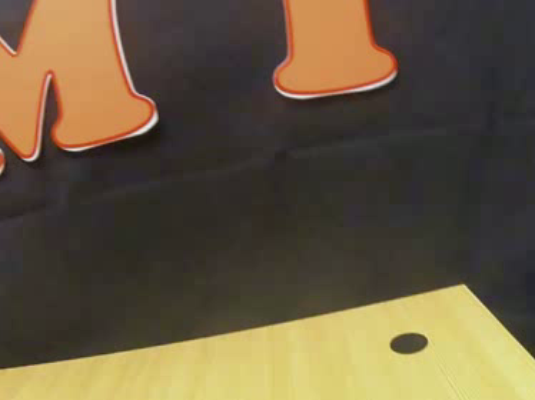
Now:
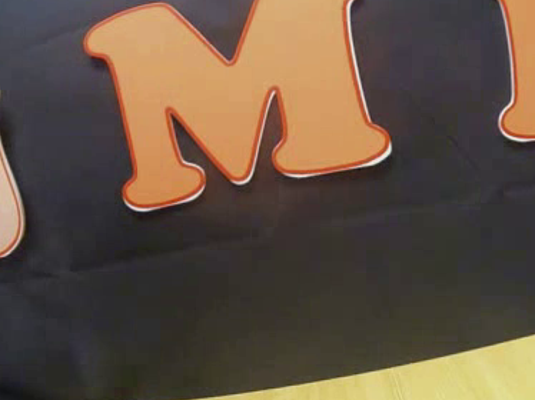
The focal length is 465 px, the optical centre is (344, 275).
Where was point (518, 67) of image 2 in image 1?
[294, 22]
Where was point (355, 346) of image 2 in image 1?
[161, 314]
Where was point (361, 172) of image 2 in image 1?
[131, 141]
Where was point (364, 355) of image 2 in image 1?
[171, 323]
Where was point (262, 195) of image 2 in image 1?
[53, 169]
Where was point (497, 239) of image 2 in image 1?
[287, 203]
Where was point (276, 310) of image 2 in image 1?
[83, 279]
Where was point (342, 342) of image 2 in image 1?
[148, 310]
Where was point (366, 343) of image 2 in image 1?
[171, 312]
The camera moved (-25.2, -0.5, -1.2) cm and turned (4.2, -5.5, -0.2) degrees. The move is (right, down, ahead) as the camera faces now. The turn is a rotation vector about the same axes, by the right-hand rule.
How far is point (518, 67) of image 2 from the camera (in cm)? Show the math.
In image 1: (294, 22)
Lens distortion: too large to triangulate
Depth by eye ~ 55.8 cm
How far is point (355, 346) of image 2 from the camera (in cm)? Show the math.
In image 1: (161, 314)
Lens distortion: too large to triangulate
Depth by eye ~ 75.9 cm
